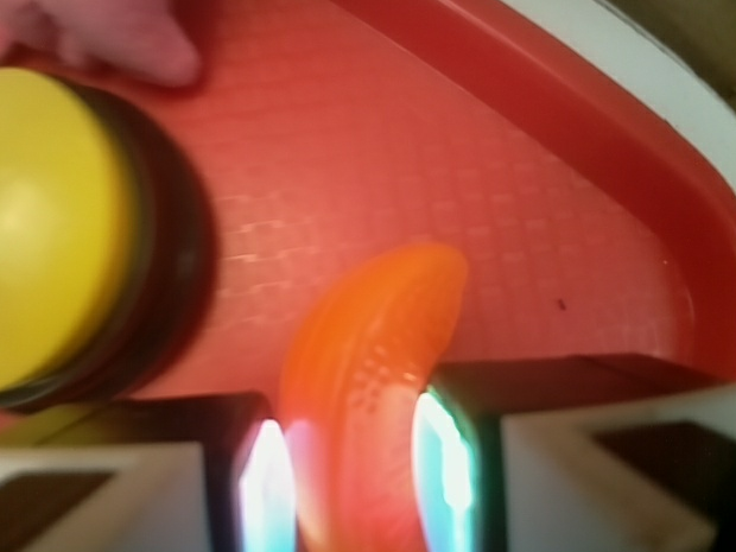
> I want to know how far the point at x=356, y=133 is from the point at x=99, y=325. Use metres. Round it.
0.08
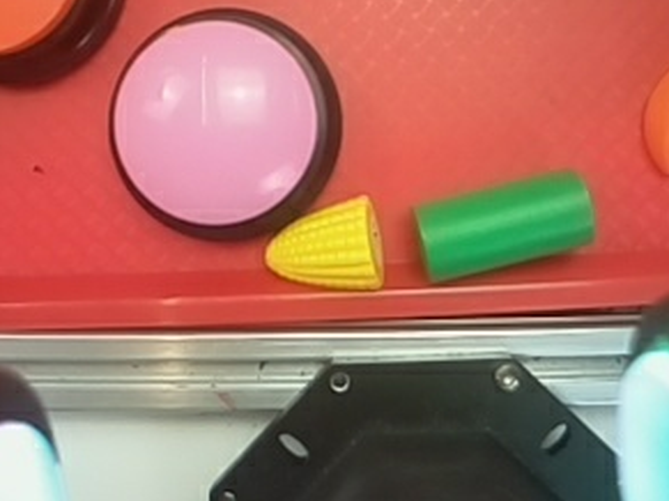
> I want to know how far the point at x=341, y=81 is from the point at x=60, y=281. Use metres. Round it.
0.13
